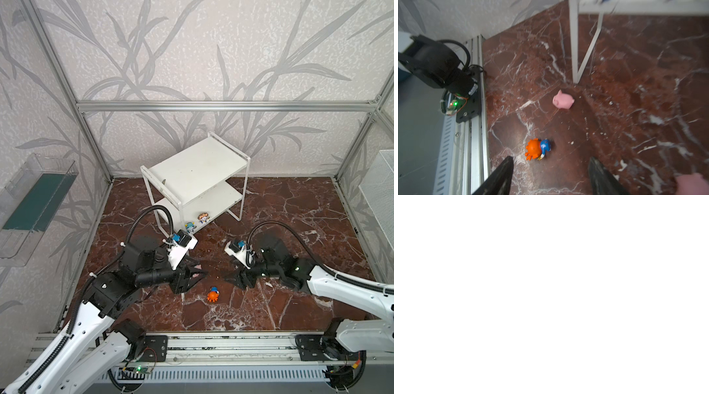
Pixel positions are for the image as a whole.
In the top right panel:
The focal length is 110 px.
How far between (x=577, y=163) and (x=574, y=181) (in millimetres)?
27

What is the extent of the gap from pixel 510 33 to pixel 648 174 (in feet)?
1.89

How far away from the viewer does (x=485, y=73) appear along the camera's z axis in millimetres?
387

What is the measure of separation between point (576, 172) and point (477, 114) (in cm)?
28.2

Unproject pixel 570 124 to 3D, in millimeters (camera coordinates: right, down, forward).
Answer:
(45, 53, 236)

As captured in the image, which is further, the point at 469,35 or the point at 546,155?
the point at 469,35

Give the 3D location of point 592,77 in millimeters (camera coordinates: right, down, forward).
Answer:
(108, -49, 276)

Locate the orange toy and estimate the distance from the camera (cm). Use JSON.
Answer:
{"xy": [535, 150], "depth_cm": 20.4}

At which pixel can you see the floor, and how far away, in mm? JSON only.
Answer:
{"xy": [617, 80], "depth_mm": 256}

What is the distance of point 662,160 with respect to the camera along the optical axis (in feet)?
0.58

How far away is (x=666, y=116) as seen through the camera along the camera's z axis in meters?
0.20

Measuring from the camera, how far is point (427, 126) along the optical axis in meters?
0.33

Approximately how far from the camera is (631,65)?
265 mm

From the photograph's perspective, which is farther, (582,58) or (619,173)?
(582,58)

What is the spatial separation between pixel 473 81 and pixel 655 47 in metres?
0.51

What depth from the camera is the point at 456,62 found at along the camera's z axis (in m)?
0.28

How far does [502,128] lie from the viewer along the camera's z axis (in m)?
0.27

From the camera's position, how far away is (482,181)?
0.23m
